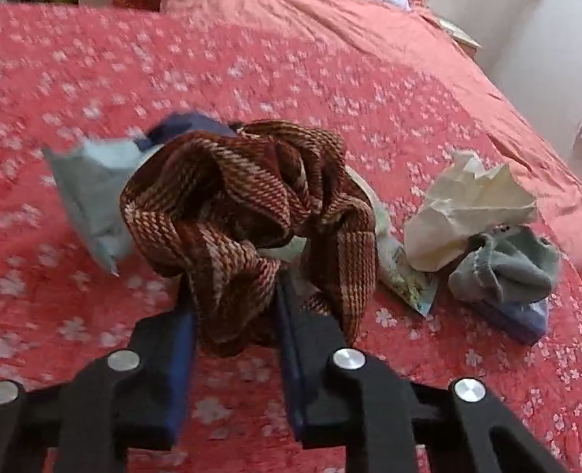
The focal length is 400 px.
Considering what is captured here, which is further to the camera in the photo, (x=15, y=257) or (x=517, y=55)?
(x=517, y=55)

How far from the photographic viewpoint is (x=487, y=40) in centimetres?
254.2

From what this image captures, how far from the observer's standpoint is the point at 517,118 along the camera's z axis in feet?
4.411

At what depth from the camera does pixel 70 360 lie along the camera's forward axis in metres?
0.136

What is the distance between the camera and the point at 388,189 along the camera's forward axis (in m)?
0.280

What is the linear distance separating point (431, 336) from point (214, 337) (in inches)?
5.53

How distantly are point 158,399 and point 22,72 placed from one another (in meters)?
0.282

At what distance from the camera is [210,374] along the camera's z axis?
0.155 m

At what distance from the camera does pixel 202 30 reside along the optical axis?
0.359 m

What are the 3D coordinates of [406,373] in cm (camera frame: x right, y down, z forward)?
(5.8, 6.9, 18.6)

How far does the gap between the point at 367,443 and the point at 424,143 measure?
33.0 centimetres

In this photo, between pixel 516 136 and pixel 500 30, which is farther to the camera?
pixel 500 30

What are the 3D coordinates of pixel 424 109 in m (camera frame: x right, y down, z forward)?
(0.146, -0.132, 0.401)

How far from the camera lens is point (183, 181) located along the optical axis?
4.28 inches

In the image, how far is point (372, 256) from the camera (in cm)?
14.1

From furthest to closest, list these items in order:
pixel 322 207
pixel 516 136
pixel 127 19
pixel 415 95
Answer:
1. pixel 516 136
2. pixel 415 95
3. pixel 127 19
4. pixel 322 207

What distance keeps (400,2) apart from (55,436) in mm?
2311

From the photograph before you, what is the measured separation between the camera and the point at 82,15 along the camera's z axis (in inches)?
12.48

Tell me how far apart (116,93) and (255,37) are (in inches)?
7.72

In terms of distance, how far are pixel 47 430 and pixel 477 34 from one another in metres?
3.218

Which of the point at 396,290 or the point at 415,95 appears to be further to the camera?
the point at 415,95

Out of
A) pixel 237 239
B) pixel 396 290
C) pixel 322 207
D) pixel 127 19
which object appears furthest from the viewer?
pixel 127 19

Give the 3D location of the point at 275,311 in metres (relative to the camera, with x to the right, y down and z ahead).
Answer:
(-0.004, 0.020, 0.105)
